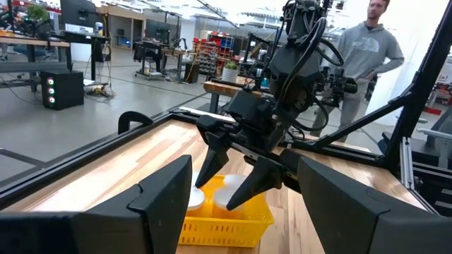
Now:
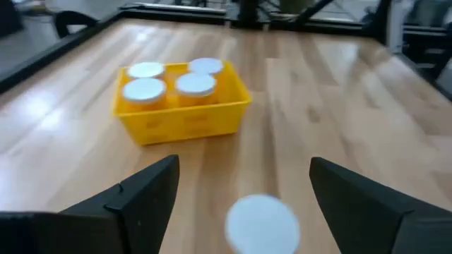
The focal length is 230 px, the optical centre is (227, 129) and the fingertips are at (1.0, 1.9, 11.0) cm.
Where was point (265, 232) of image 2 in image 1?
out of view
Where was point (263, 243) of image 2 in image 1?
out of view
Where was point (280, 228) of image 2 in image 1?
out of view
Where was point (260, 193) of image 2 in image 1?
out of view
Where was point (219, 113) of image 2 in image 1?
[243, 228]
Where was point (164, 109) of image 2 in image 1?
[200, 217]
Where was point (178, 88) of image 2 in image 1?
[214, 200]
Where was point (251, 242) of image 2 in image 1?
out of view
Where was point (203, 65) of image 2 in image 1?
[236, 181]
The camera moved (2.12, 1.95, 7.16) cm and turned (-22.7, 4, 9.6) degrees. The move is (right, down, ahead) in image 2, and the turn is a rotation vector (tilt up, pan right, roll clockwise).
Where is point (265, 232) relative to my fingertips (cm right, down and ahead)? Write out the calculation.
Same point in image 1: out of view, so can't triangulate
Estimated depth ≈ 14.5 cm
Right of the camera = (x − centre x) × depth ÷ focal length = (265 − 227) × 14.5 ÷ 230 = 2.4 cm
Down from the camera = (y − centre y) × depth ÷ focal length = (232 − 129) × 14.5 ÷ 230 = 6.5 cm
Offset = (right, down, depth) − fingertips = (2.4, 6.5, 14.5) − (1.0, 1.9, 11.0) = (1.4, 4.6, 3.5) cm
Would closing now pinch that exact spot? no
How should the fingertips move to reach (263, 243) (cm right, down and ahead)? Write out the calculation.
Same point in image 1: out of view, so can't triangulate
Estimated depth ≈ 13.9 cm
Right of the camera = (x − centre x) × depth ÷ focal length = (263 − 227) × 13.9 ÷ 230 = 2.2 cm
Down from the camera = (y − centre y) × depth ÷ focal length = (243 − 129) × 13.9 ÷ 230 = 6.9 cm
Offset = (right, down, depth) − fingertips = (2.2, 6.9, 13.9) − (1.0, 1.9, 11.0) = (1.2, 5.0, 2.9) cm
Would closing now pinch that exact spot? no
